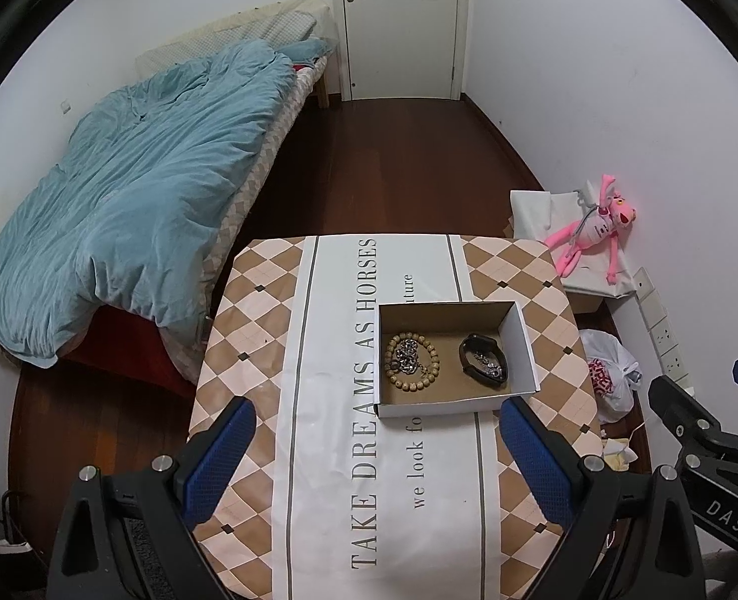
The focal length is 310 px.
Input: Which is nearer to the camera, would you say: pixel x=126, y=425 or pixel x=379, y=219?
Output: Pixel x=126, y=425
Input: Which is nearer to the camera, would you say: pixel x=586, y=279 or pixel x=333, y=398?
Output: Pixel x=333, y=398
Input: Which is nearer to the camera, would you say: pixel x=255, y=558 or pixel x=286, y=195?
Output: Pixel x=255, y=558
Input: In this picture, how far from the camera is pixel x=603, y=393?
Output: 589 mm
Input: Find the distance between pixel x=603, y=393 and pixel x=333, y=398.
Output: 691 mm
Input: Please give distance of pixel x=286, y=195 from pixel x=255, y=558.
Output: 1354 mm
